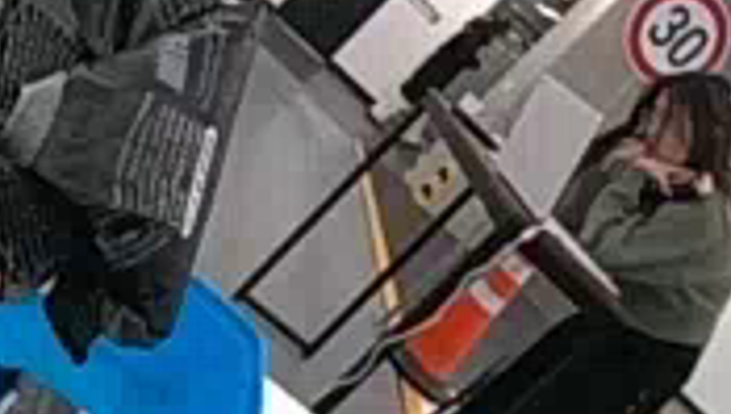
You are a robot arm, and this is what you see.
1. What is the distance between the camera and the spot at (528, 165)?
1.909 m
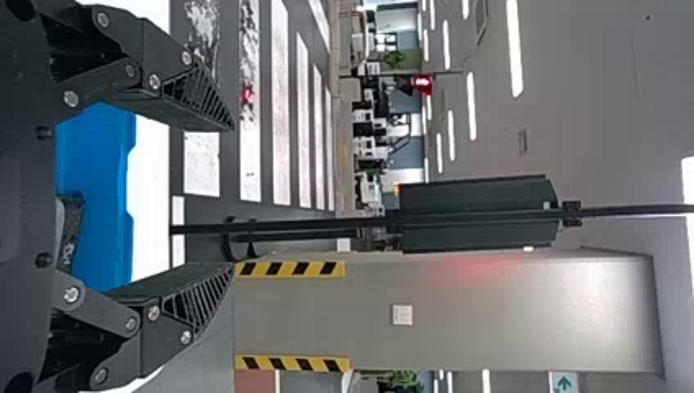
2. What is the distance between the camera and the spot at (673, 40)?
2.019 m
